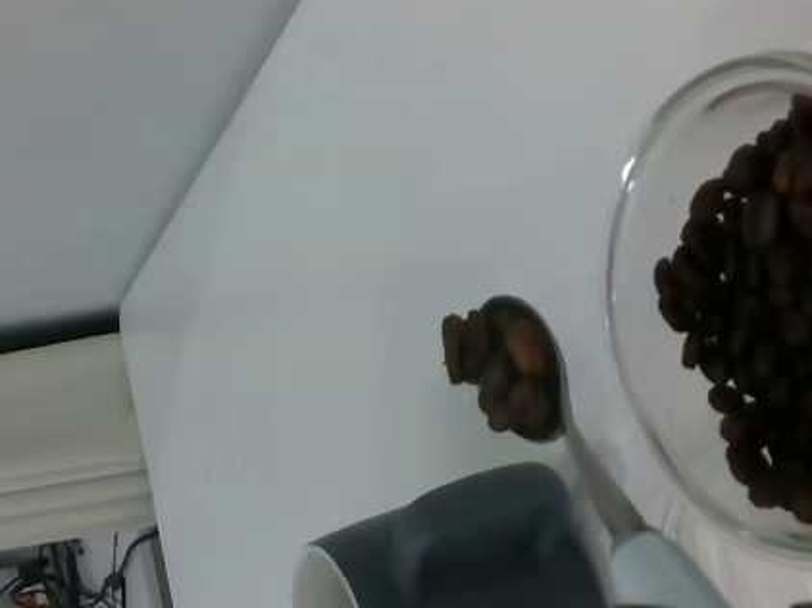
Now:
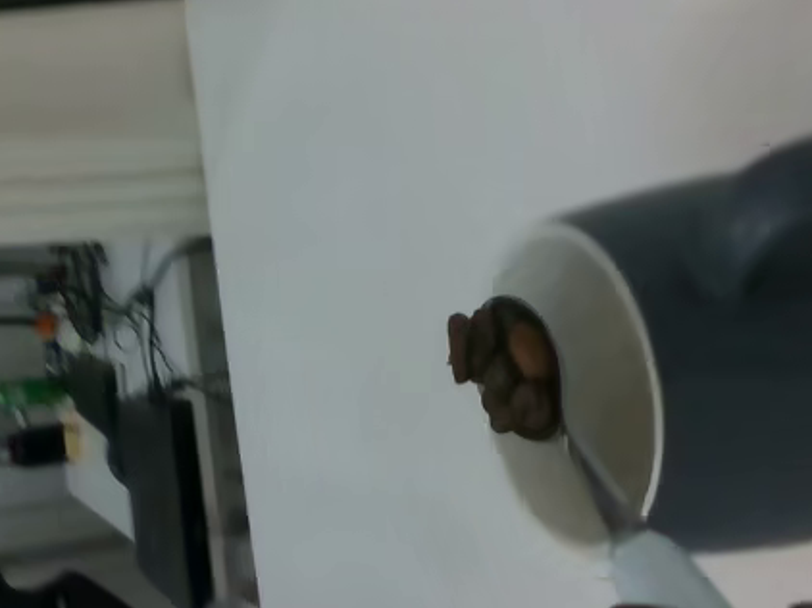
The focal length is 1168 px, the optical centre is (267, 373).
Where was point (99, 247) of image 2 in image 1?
[75, 540]
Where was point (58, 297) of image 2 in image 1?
[40, 587]
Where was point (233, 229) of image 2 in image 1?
[173, 524]
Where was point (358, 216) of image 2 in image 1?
[259, 513]
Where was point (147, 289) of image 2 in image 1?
[118, 574]
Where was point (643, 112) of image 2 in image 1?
[416, 441]
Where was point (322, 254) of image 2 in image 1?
[238, 545]
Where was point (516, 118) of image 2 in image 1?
[347, 442]
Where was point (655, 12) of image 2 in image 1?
[411, 374]
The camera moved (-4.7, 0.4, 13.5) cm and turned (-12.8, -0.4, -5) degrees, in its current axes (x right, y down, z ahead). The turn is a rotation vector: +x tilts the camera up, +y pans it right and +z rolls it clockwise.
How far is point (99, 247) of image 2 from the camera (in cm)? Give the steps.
In image 1: (75, 540)
Lens distortion: small
With the camera's turn undone = (75, 540) rotated by (12.8, 0.4, 5) degrees = (82, 261)
Parallax in x = 82 - 99 = -17 px
Pixels from centre = 82 - 267 = -185 px
Depth = (focal length * move right - pixels from centre * move ahead) / parallax = (1168 * (-4.7) - (-185) * 13.5) / (-17) = (-5489.6 - (-2497.5)) / (-17) = -2992.1 / (-17) = 176.0 cm
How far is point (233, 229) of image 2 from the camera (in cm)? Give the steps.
In image 1: (173, 524)
Lens distortion: small
With the camera's turn undone = (173, 524) rotated by (12.8, 0.4, 5) degrees = (180, 254)
Parallax in x = 180 - 233 = -53 px
Pixels from centre = 180 - 267 = -87 px
Depth = (focal length * move right - pixels from centre * move ahead) / parallax = (1168 * (-4.7) - (-87) * 13.5) / (-53) = (-5489.6 - (-1174.5)) / (-53) = -4315.1 / (-53) = 81.4 cm
